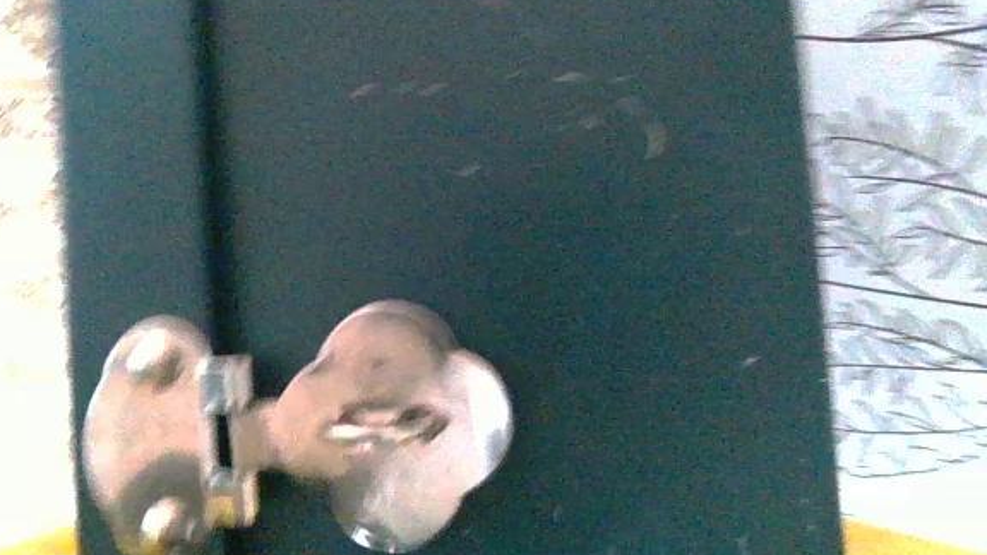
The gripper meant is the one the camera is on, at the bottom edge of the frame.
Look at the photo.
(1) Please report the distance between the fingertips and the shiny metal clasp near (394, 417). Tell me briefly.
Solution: Something like 1.5 in.
